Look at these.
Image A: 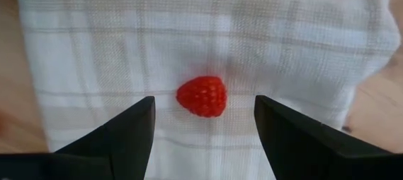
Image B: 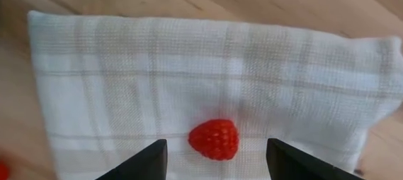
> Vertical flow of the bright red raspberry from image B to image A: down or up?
up
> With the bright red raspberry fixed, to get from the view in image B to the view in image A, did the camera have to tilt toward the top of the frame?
no
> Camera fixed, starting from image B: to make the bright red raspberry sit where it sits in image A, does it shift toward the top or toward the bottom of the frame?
toward the top
